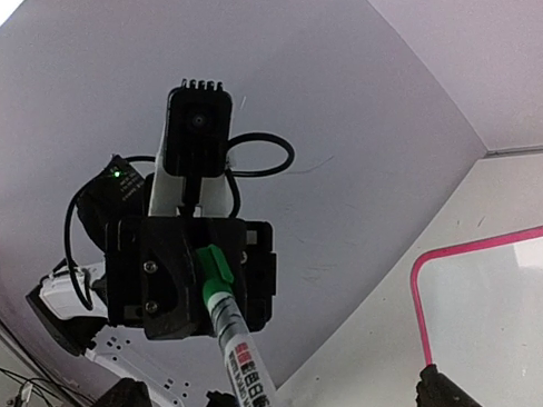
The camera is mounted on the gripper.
After exchanging the two side halves of this picture, would the left half contain the part of the glossy whiteboard located at (x=531, y=315)?
yes
The pink strip located at (x=492, y=240) lands on which side, right or left, if the image is flipped side-to-side?
left
Which way, left or right, should the glossy whiteboard located at (x=531, y=315) be pushed, as seen from the camera, to bring it to the middle of the picture?
left
